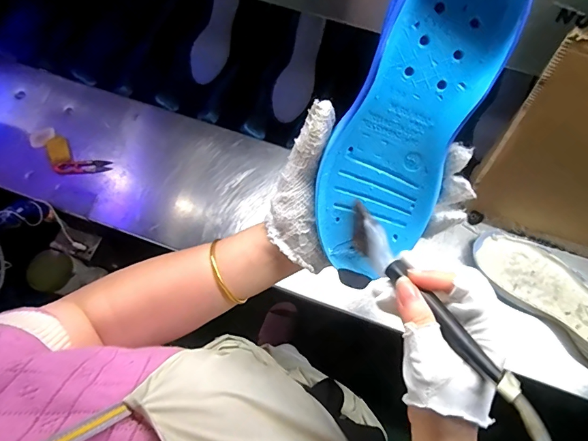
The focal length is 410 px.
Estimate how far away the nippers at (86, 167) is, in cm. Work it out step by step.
Opposite edges: (53, 168), (112, 166)
Physical span ≈ 10.7 cm
Apparent span = √((112 − 53)² + (168 − 166)²) = 59 px
Depth = focal length × physical span / apparent span = 410 × 10.7 / 59 = 74.4 cm
